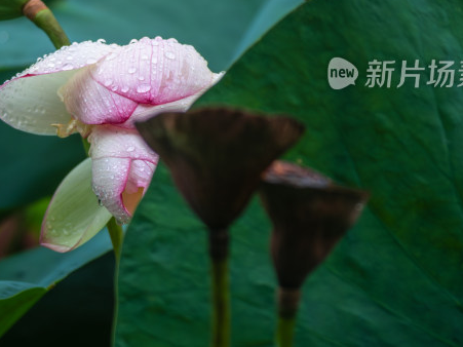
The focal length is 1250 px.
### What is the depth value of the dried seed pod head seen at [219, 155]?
approximately 613 millimeters

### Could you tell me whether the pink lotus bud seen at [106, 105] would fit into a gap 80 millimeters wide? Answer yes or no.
no

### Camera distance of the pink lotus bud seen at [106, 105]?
approximately 772 millimeters

